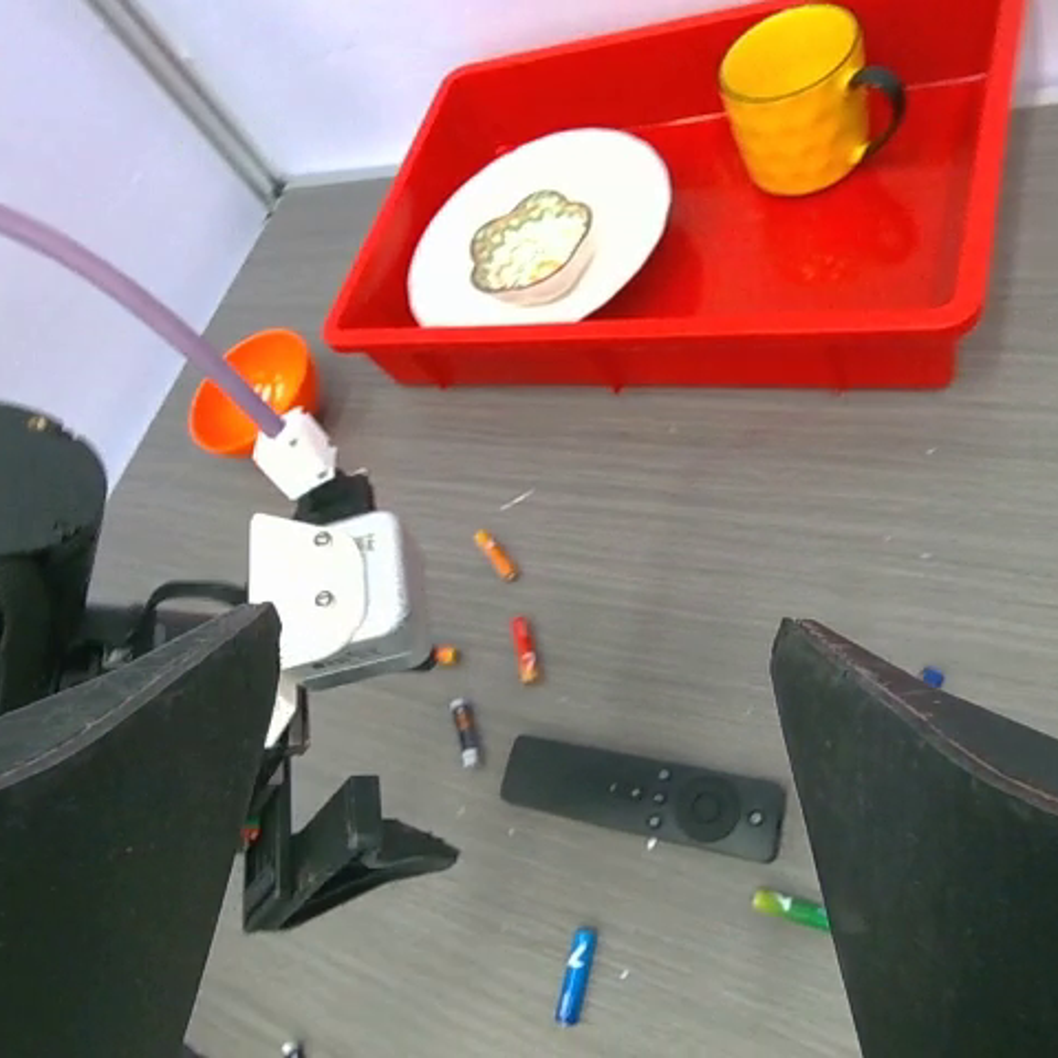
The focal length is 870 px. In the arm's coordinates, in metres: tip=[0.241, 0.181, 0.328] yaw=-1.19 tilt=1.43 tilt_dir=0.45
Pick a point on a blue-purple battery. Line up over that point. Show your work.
Blue-purple battery: at (583, 946)
Spot straight below the gripper: (829, 891)
Gap right in the picture ≈ -0.119 m
Gap up in the picture ≈ -0.019 m
Picture right, in the arm's axes = (cos(yaw), sin(yaw)) = (cos(-1.19), sin(-1.19)) = (0.372, -0.928)
Picture up, in the arm's axes = (-sin(yaw), cos(yaw)) = (0.928, 0.372)
Move = gap right × picture right + gap up × picture up = -0.119 × (0.372, -0.928) + (-0.019) × (0.928, 0.372) = (-0.062, 0.103) m
Goal = tip + move = (0.241, 0.181) + (-0.062, 0.103) = (0.179, 0.284) m
Distance to move = √((-0.062)² + 0.103²) = 0.120 m
Lined up before moving (within 0.02 m)? 0.120 ≥ 0.02, so no
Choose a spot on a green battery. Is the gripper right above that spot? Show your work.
Green battery: at (807, 913)
Spot straight below the gripper: (829, 891)
Gap right in the picture ≈ -0.010 m
Gap up in the picture ≈ -0.009 m
Picture right, in the arm's axes = (cos(yaw), sin(yaw)) = (cos(-1.19), sin(-1.19)) = (0.372, -0.928)
Picture up, in the arm's axes = (-sin(yaw), cos(yaw)) = (0.928, 0.372)
Move = gap right × picture right + gap up × picture up = -0.010 × (0.372, -0.928) + (-0.009) × (0.928, 0.372) = (-0.012, 0.006) m
Goal = tip + move = (0.241, 0.181) + (-0.012, 0.006) = (0.229, 0.187) m
Distance to move = √((-0.012)² + 0.006²) = 0.013 m
Lined up (within 0.02 m)? 0.013 < 0.02, so yes
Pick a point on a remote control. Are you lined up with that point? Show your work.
Remote control: at (675, 803)
Spot straight below the gripper: (829, 891)
Gap right in the picture ≈ -0.066 m
Gap up in the picture ≈ 0.044 m
Picture right, in the arm's axes = (cos(yaw), sin(yaw)) = (cos(-1.19), sin(-1.19)) = (0.372, -0.928)
Picture up, in the arm's axes = (-sin(yaw), cos(yaw)) = (0.928, 0.372)
Move = gap right × picture right + gap up × picture up = -0.066 × (0.372, -0.928) + 0.044 × (0.928, 0.372) = (0.016, 0.078) m
Goal = tip + move = (0.241, 0.181) + (0.016, 0.078) = (0.257, 0.259) m
Distance to move = √(0.016² + 0.078²) = 0.080 m
Lined up (within 0.02 m)? 0.080 ≥ 0.02, so no
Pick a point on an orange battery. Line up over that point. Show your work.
Orange battery: at (527, 666)
Spot straight below the gripper: (829, 891)
Gap right in the picture ≈ -0.149 m
Gap up in the picture ≈ 0.129 m
Picture right, in the arm's axes = (cos(yaw), sin(yaw)) = (cos(-1.19), sin(-1.19)) = (0.372, -0.928)
Picture up, in the arm's axes = (-sin(yaw), cos(yaw)) = (0.928, 0.372)
Move = gap right × picture right + gap up × picture up = -0.149 × (0.372, -0.928) + 0.129 × (0.928, 0.372) = (0.064, 0.186) m
Goal = tip + move = (0.241, 0.181) + (0.064, 0.186) = (0.305, 0.367) m
Distance to move = √(0.064² + 0.186²) = 0.197 m
Lined up before moving (within 0.02 m)? 0.197 ≥ 0.02, so no
